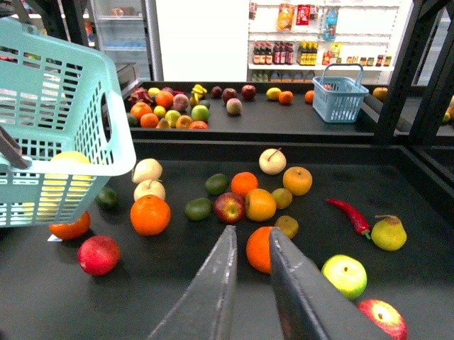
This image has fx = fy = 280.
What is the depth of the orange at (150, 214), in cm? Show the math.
True span ≈ 9.5 cm
Opposite edges: (150, 195), (150, 235)
Span in the image = 235 - 195 = 40 px
Depth = focal length × true span / span in the image = 280 × 9.5 / 40 = 66.5 cm
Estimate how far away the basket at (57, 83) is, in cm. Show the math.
True span ≈ 29.6 cm
Opposite edges: (67, 42), (67, 222)
Span in the image = 222 - 42 = 180 px
Depth = focal length × true span / span in the image = 280 × 29.6 / 180 = 46.0 cm
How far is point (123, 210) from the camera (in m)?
0.76
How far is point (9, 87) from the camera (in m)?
0.47
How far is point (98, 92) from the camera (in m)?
0.48
